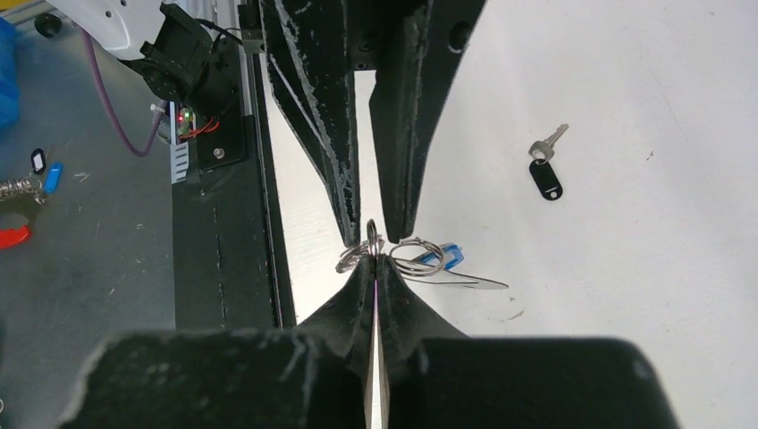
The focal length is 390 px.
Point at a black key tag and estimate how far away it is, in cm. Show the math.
Location: (543, 174)
Edges: (535, 160), (556, 199)
Size in pixels = √((556 - 535)² + (199 - 160)²) = 44 px
Physical size ≈ 4.7 cm
Distance from the camera = focal length × physical size / size in pixels = 390 × 4.7 / 44 = 41.7 cm
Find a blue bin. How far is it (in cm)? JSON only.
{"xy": [6, 115], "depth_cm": 60.2}
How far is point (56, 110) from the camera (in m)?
0.605
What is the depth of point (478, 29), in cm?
47.2
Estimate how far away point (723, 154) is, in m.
0.377
